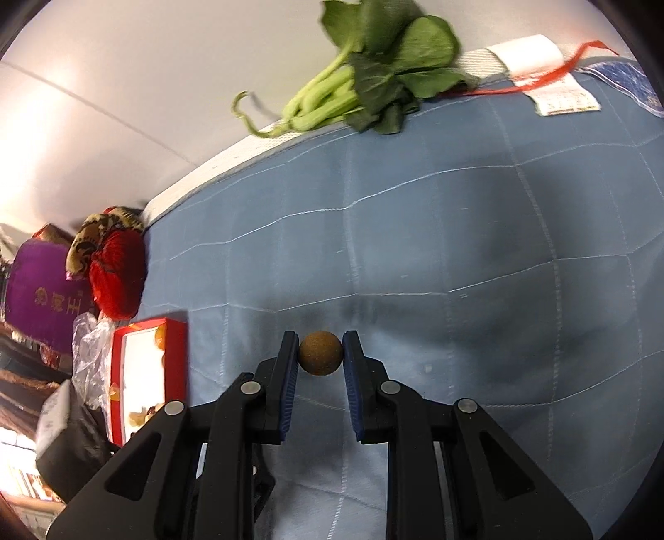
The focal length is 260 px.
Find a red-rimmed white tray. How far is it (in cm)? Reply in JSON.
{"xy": [148, 359], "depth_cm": 29.8}
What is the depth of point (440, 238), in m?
0.140
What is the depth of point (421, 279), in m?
0.142
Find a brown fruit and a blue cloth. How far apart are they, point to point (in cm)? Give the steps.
Brown fruit: pixel (321, 351), depth ≈ 10.9 cm
Blue cloth: pixel (489, 244), depth ≈ 12.1 cm
Difference in the image plane ≈ 10.8 cm
Depth difference = 12.1 - 10.9 = 1.2 cm
Total distance = √(difference in the image plane² + depth difference²) = √(10.8² + 1.2²) = 10.9 cm
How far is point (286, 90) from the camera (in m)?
0.225
